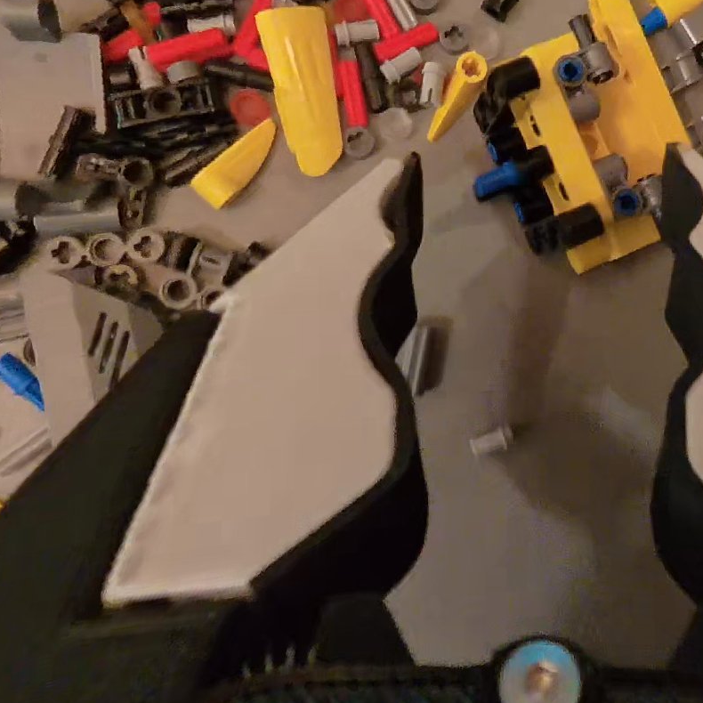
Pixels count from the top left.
Q: what is distance of pixel <460, 75> to the camera
Report lengths in centimeters. Return JSON.
A: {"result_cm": 16.2}
Q: Which sits closer to the camera, pixel <224, 511> or pixel <470, 367>, in this frame? Return JSON.
A: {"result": "pixel <224, 511>"}
Q: What's the depth of pixel <122, 262> in this frame? Report lengths in centimeters. Return JSON.
A: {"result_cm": 17.7}
Q: How far does pixel <224, 511> sit from pixel <122, 262>? Report lengths in centimeters. Return JSON.
A: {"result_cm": 11.2}
Q: What's the distance from my viewpoint to pixel <146, 16>? Report lengths in centimeters. Return JSON.
A: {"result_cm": 16.9}
Q: Would you say pixel <648, 570> lies more than 7.3 cm from where the camera is? Return JSON.
A: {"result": true}
Q: what is distance of pixel <522, 609> to the camera
Report lengths in centimeters. Return JSON.
A: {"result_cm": 18.0}
